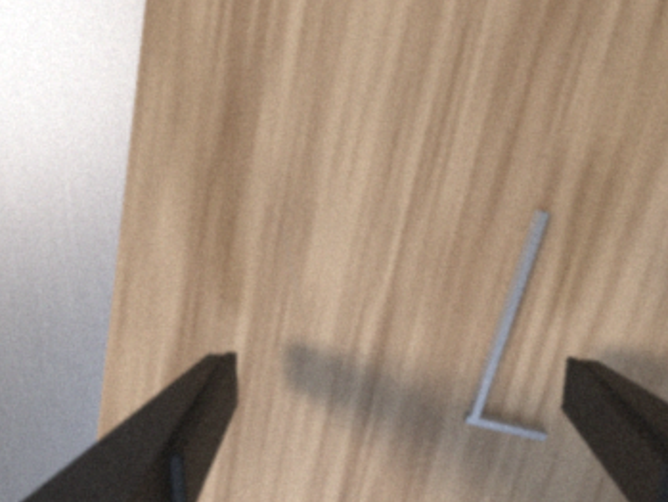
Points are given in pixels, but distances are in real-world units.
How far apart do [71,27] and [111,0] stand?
0.010 m

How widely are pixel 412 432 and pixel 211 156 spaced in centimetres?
8.1

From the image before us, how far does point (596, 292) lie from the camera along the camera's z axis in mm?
139

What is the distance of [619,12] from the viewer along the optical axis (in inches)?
4.96

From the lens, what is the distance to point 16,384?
0.147 metres

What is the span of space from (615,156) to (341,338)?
0.240 ft

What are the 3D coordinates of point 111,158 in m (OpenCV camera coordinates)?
(-0.049, -0.020, 0.135)

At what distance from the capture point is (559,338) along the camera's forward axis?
0.141 m

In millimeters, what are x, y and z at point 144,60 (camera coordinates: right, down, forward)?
(-40, -40, 130)

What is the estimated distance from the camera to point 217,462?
0.493ft

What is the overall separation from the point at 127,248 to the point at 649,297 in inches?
4.76

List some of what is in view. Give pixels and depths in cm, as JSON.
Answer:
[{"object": "hex key", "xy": [502, 336], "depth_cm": 13.8}]

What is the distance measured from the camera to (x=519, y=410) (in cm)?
14.6

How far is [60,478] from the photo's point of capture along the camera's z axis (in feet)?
0.243

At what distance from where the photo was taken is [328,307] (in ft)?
0.462
